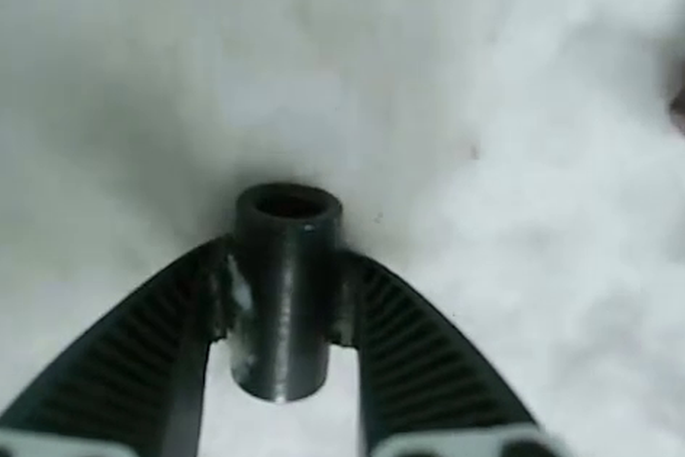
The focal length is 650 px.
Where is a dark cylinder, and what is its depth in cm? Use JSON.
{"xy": [282, 280], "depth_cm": 10.0}
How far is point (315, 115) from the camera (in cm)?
10.3
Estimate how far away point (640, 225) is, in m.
0.107
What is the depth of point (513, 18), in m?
0.096
